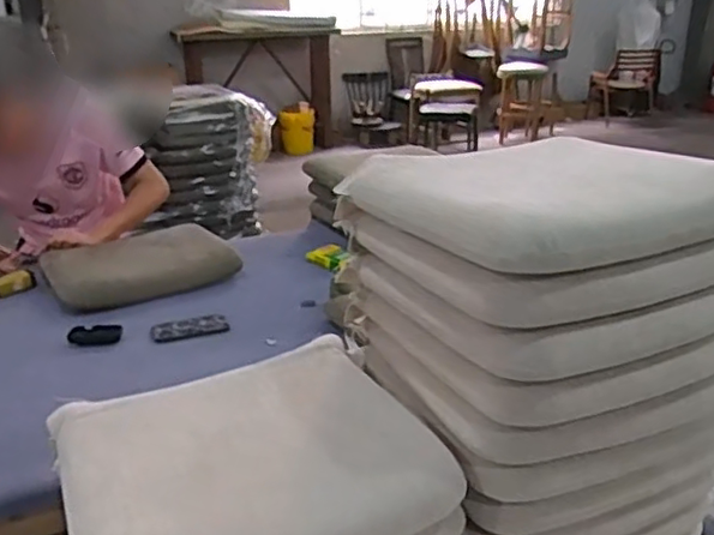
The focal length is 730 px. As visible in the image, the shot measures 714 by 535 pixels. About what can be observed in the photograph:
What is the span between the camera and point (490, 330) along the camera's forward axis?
0.825 meters

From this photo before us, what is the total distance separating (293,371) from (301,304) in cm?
66.0

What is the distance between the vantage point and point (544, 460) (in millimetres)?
886

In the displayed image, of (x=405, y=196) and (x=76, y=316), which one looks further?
(x=76, y=316)

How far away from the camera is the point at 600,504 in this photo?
97.2cm

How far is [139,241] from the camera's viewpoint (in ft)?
6.549

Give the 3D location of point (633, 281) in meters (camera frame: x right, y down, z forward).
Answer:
(0.317, 0.016, 0.829)

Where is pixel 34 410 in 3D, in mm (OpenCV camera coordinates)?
(-607, 270, 1390)

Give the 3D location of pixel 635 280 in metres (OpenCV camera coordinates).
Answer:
(0.320, 0.014, 0.831)

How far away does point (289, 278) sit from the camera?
1.897m

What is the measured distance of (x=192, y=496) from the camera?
2.703 ft

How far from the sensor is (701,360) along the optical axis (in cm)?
91.2

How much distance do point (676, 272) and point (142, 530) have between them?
66.3 cm

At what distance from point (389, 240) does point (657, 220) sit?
13.89 inches

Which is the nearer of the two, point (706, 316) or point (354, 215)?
point (706, 316)

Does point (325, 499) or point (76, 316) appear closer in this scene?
point (325, 499)

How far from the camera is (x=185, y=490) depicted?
2.733ft

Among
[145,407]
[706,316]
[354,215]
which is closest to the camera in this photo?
[706,316]

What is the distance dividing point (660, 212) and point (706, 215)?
69 millimetres

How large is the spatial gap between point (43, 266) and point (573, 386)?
149.5 cm

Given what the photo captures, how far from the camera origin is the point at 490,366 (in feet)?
2.724

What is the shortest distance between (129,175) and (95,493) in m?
1.533

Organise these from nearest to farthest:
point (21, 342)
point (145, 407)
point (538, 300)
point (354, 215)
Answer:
1. point (538, 300)
2. point (145, 407)
3. point (354, 215)
4. point (21, 342)
